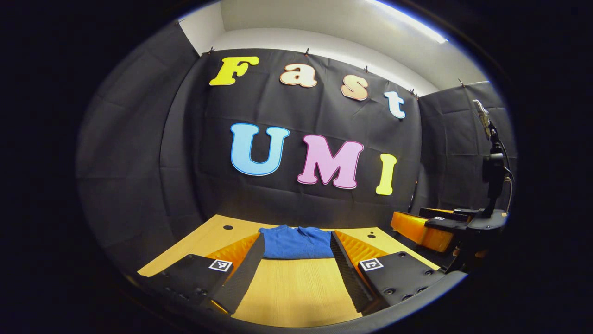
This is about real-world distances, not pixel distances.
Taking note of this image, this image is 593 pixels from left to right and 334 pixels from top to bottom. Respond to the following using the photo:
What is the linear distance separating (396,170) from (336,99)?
0.62m

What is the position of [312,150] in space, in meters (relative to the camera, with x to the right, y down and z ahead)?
(0.090, -0.127, 0.795)

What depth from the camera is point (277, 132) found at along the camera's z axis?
773mm

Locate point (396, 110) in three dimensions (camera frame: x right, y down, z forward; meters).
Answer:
(0.688, -0.474, 0.763)

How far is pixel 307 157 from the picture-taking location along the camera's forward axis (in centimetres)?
79.9

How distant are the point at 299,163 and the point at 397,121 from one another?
0.73m

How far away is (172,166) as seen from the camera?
661mm

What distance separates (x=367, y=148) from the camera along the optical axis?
0.81 meters

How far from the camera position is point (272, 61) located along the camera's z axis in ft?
2.30

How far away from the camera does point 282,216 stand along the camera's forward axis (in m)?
0.84

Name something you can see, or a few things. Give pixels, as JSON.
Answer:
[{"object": "black stand", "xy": [492, 172]}, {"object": "ceiling light", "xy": [407, 21]}]

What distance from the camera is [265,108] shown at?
0.75 m

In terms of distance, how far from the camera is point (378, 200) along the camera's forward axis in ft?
2.65

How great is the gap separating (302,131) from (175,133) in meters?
0.78

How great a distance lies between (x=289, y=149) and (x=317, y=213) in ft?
1.50
